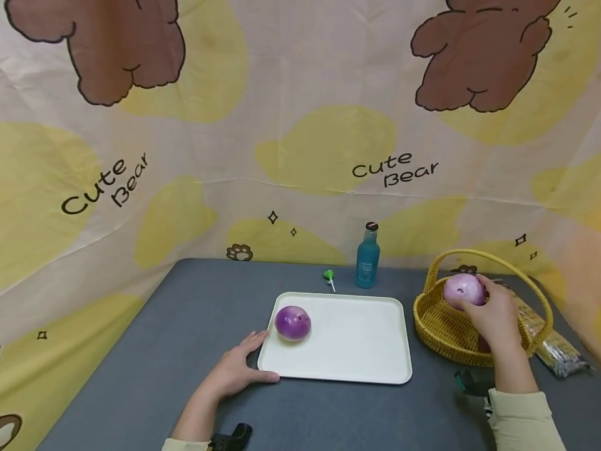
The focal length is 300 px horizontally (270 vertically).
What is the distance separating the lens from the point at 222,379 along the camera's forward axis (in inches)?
19.97

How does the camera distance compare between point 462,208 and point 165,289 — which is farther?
point 165,289

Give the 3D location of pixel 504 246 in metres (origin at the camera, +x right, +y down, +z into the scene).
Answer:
(0.536, 0.063, 0.716)

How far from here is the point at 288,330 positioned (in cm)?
62.6

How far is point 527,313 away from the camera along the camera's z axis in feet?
2.034

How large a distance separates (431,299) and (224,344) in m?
0.473

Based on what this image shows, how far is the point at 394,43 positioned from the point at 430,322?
63.1cm

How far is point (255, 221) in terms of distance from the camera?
2.605 feet

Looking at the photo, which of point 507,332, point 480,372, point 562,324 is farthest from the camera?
point 562,324

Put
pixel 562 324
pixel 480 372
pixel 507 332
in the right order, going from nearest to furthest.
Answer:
pixel 507 332
pixel 480 372
pixel 562 324

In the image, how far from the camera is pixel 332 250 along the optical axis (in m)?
0.817

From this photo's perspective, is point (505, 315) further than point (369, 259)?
No

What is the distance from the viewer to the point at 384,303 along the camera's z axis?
702 millimetres

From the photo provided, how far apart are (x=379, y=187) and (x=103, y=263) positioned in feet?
1.894

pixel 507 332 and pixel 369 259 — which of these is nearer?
pixel 507 332

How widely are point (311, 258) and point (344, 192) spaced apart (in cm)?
26.5

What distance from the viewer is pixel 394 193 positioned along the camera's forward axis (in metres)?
0.664

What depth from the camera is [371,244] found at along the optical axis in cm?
68.1

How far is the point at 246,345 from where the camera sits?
59.5 cm

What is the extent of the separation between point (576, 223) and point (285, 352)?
726 mm

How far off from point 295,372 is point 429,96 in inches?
24.88

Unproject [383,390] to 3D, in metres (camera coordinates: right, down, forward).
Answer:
(0.157, 0.351, 0.550)

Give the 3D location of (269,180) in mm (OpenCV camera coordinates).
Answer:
(-71, -115, 701)
